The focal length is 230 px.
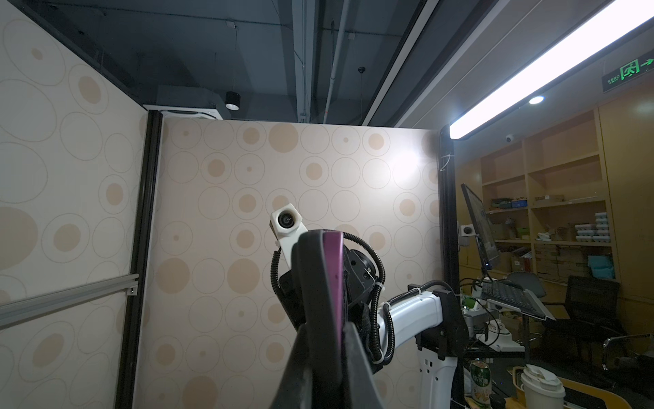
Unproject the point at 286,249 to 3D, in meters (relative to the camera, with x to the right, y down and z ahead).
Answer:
(-0.047, 0.053, 0.289)

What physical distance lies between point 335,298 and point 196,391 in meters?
0.900

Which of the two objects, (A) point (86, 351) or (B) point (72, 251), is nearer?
(B) point (72, 251)

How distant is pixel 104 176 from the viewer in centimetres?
60.8

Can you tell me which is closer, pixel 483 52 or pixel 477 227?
pixel 477 227

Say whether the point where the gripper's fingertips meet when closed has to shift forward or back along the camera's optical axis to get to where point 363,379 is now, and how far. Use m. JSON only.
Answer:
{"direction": "back", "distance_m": 0.030}

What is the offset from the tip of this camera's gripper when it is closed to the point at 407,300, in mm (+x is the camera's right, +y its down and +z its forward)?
(163, 124, 352)

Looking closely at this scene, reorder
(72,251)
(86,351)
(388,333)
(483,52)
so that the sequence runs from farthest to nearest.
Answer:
1. (483,52)
2. (86,351)
3. (72,251)
4. (388,333)

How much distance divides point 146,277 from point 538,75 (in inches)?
45.83

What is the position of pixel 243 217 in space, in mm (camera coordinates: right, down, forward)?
(-273, 42, 772)

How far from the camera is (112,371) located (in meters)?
0.647

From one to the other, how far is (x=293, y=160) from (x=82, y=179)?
21.44 inches

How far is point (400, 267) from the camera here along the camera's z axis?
79.3 centimetres

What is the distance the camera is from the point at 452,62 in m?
2.186

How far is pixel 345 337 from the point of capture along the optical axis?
0.079 m

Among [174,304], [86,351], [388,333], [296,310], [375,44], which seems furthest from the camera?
[375,44]

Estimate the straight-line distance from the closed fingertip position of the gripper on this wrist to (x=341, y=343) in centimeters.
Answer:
1.8

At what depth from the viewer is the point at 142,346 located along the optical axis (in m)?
0.705

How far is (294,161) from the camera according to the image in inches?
31.55

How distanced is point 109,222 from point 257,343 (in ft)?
1.764

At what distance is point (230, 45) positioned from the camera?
2993 millimetres

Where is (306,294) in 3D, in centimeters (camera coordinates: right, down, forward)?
(-0.6, 2.7, 7.4)

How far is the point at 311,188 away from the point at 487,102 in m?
0.554

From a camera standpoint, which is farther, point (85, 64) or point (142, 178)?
point (142, 178)

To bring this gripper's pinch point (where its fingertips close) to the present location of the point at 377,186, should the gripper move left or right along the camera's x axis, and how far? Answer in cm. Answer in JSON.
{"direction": "right", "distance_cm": 19.0}

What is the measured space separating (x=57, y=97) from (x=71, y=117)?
42mm

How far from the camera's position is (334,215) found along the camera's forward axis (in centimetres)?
79.3
